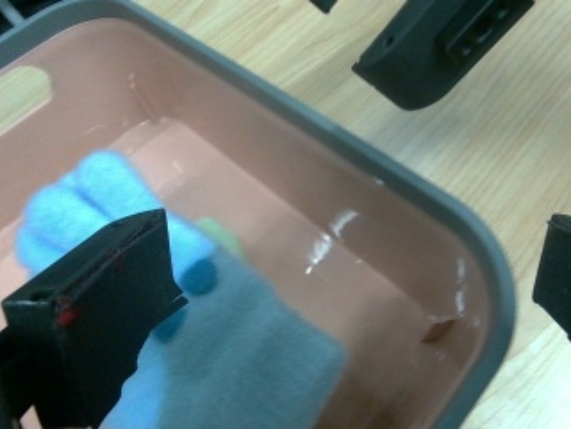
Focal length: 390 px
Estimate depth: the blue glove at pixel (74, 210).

Roughly 14.5 centimeters.

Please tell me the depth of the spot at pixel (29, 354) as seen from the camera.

Roughly 6.1 centimeters.

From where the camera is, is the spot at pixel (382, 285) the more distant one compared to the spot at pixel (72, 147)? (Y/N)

N.

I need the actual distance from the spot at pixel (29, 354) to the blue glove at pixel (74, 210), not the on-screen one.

Roughly 9.5 centimeters.

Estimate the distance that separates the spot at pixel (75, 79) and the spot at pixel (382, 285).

Roughly 21.6 centimeters.

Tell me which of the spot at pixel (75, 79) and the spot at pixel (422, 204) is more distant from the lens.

The spot at pixel (75, 79).

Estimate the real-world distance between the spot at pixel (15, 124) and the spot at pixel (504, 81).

Roughly 30.6 centimeters.

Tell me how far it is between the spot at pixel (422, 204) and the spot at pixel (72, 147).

Roughly 23.3 centimeters.

